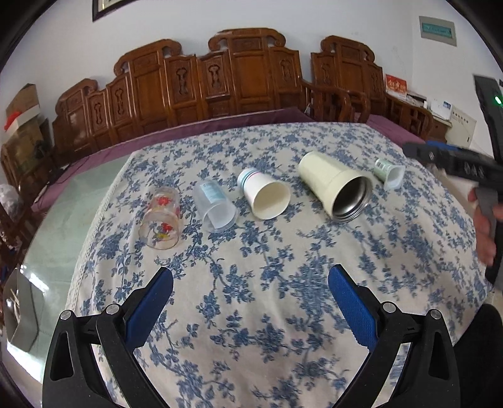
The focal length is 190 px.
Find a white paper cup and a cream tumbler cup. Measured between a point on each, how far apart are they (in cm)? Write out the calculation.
White paper cup: pixel (268, 196), depth ≈ 30.5 cm
Cream tumbler cup: pixel (351, 199), depth ≈ 31.1 cm
Difference across the image ≈ 15.3 cm
Depth difference = 31.1 − 30.5 = 0.6 cm
Distance = √(difference across the image² + depth difference²) = √(15.3² + 0.6²) = 15.3 cm
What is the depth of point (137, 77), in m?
0.913
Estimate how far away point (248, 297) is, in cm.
23.2
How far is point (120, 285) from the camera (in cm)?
24.3
